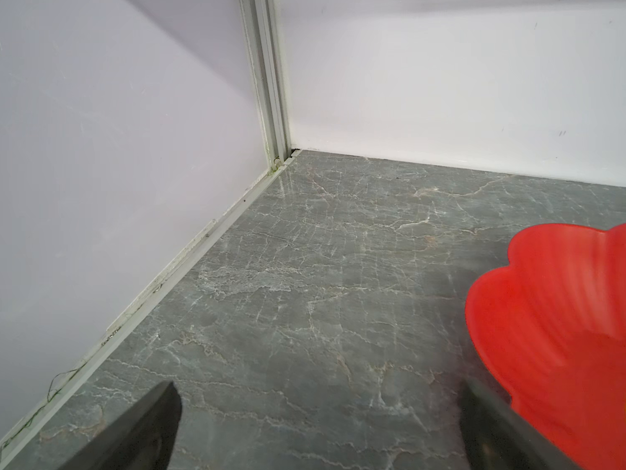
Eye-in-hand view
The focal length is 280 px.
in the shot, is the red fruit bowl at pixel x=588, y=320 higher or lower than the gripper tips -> higher
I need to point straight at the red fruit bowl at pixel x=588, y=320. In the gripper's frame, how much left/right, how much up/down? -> 0.203m to the right, 0.054m down
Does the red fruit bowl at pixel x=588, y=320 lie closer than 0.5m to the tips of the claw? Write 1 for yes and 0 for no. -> 1
